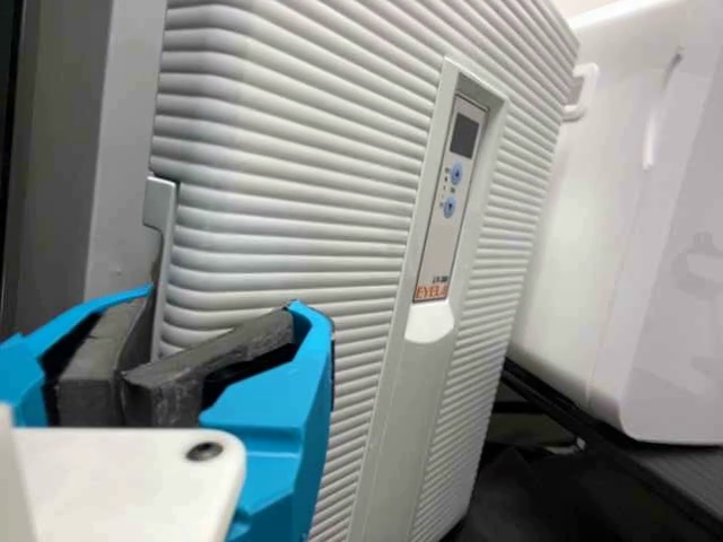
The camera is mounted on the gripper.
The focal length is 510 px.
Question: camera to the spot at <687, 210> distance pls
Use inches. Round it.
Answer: around 16in

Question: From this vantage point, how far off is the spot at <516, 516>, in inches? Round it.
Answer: around 20in

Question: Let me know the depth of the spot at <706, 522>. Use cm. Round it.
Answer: around 34cm

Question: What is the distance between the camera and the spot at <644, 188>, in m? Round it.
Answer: around 0.43m

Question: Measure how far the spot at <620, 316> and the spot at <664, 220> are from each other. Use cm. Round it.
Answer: around 9cm

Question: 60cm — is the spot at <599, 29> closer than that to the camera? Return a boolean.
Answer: true

